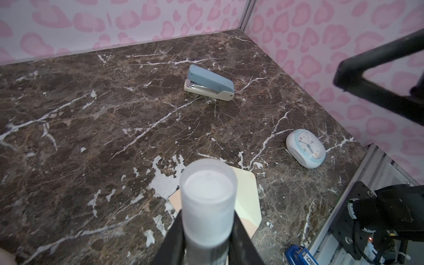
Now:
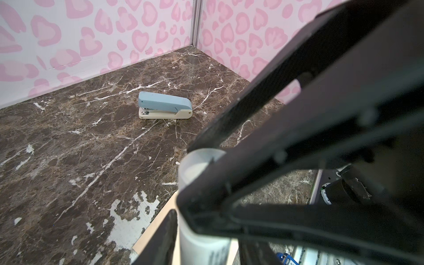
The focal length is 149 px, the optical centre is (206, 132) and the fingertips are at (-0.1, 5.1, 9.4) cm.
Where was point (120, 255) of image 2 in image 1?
[158, 201]
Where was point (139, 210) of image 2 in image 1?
[176, 170]
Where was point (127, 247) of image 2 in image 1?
[163, 197]
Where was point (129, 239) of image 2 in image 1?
[166, 191]
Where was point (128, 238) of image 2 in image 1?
[165, 190]
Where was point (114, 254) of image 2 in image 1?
[153, 198]
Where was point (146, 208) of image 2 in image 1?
[182, 170]
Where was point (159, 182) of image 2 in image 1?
[195, 151]
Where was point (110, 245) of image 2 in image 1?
[151, 191]
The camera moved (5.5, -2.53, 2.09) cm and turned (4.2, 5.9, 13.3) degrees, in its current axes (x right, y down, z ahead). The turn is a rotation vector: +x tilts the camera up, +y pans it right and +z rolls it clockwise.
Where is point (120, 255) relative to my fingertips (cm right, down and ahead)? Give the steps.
Match in image 1: (158, 201)
Lens distortion: small
With the camera's turn undone = (158, 201) rotated by (-4.2, -5.9, -13.3) degrees = (158, 229)
Disparity in x = 158 - 120 = 38 px
Pixels from centre = 158 - 206 = -48 px
Depth = (focal length * move right - pixels from centre * move ahead) / disparity = (149 * 5.5 - (-48) * 2.09) / 38 = (819.5 - (-100.32)) / 38 = 919.82 / 38 = 24.2 cm
Right of the camera ~ -14.0 cm
Down from the camera ~ 18.9 cm
Offset = (right, down, depth) - fingertips = (-14.0, 18.9, 24.2) - (-0.1, 5.1, 9.4) = (-13.9, 13.8, 14.8) cm
Between the fingers? no
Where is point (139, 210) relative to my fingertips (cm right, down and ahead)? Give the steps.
Match in image 1: (176, 170)
Lens distortion: small
With the camera's turn undone = (176, 170) rotated by (-4.2, -5.9, -13.3) degrees = (170, 191)
Disparity in x = 170 - 139 = 31 px
Pixels from centre = 170 - 206 = -36 px
Depth = (focal length * move right - pixels from centre * move ahead) / disparity = (149 * 5.5 - (-36) * 2.09) / 31 = (819.5 - (-75.24)) / 31 = 894.74 / 31 = 28.9 cm
Right of the camera ~ -13.1 cm
Down from the camera ~ 14.2 cm
Offset = (right, down, depth) - fingertips = (-13.1, 14.2, 28.9) - (-0.1, 5.1, 9.4) = (-13.0, 9.1, 19.5) cm
Between the fingers? no
